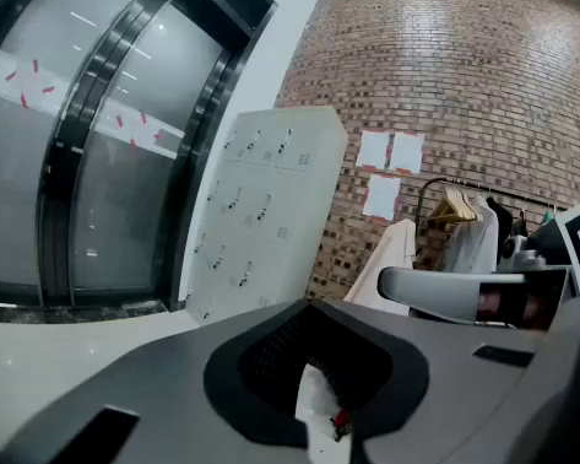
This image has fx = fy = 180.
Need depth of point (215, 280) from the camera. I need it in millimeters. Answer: The camera is 1380 mm from point (215, 280).
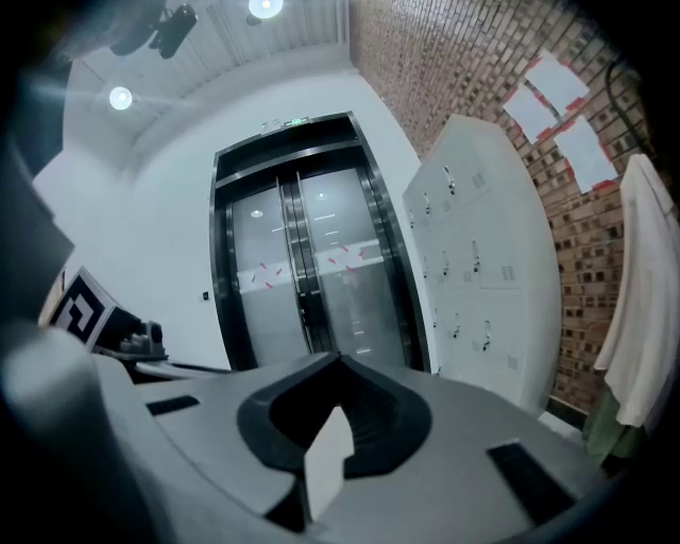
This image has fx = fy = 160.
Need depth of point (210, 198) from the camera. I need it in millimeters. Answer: The camera is 1441 mm from point (210, 198).
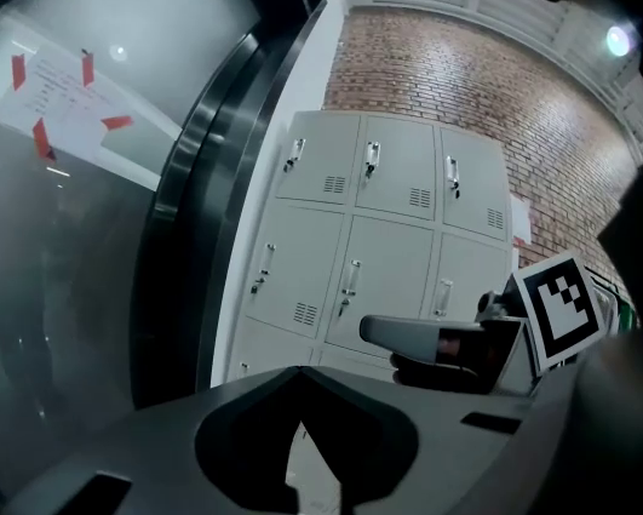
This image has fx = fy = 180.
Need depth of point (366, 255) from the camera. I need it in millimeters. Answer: The camera is 562 mm from point (366, 255).
